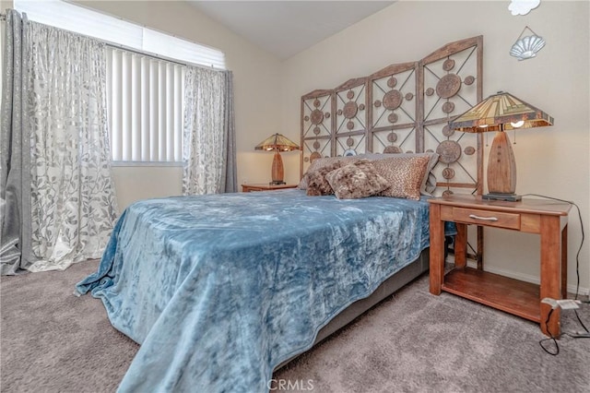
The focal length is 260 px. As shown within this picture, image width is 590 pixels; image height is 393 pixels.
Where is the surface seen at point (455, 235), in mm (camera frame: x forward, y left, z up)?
(2162, -1319, -321)

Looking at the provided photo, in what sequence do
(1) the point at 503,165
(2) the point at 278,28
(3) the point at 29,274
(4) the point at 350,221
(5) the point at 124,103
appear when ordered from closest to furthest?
(4) the point at 350,221, (1) the point at 503,165, (3) the point at 29,274, (5) the point at 124,103, (2) the point at 278,28

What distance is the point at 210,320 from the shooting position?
2.65 ft

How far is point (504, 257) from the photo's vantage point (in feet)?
6.91

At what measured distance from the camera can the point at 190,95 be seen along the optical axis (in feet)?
10.6

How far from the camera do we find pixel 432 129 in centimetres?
247

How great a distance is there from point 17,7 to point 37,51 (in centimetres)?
36

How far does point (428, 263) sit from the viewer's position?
2090mm

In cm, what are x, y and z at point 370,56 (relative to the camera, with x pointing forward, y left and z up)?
(296, -84, 157)

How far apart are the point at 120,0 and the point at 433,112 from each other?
3.31 metres

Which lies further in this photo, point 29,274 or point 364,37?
point 364,37

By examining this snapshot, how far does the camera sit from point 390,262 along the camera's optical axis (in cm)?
159

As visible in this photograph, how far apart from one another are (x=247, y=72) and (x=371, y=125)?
6.63 feet

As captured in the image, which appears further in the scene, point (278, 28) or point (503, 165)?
point (278, 28)

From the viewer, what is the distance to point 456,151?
2283mm

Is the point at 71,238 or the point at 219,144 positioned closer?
the point at 71,238

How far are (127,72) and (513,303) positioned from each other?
3889mm

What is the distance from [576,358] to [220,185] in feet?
10.9

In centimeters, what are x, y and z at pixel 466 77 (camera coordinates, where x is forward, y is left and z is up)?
(223, -146, 101)

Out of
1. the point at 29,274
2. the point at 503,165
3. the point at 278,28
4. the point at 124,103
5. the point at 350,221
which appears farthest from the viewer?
the point at 278,28

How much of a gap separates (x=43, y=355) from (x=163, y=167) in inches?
89.2

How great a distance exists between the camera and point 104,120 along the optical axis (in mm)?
2660

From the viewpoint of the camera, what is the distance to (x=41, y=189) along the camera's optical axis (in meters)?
2.35
